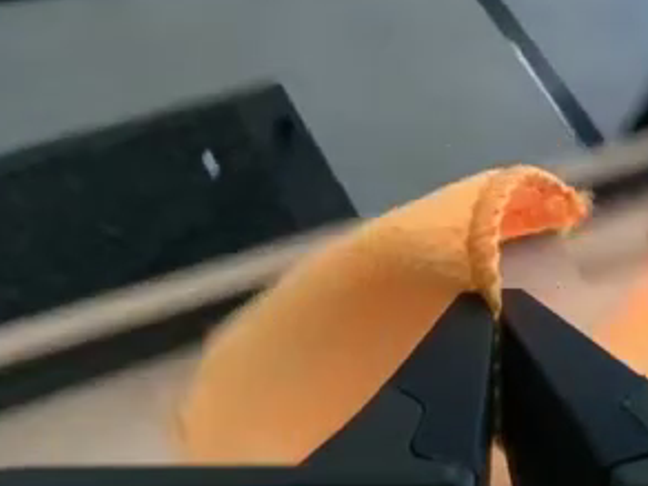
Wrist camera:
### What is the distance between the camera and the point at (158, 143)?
82.7 centimetres

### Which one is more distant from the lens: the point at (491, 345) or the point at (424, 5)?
the point at (424, 5)

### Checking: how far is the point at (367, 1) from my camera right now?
185.3 centimetres

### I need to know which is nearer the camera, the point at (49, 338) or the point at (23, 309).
the point at (49, 338)

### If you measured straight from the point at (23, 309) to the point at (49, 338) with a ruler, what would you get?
34.6 centimetres

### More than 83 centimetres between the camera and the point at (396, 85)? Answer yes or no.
yes

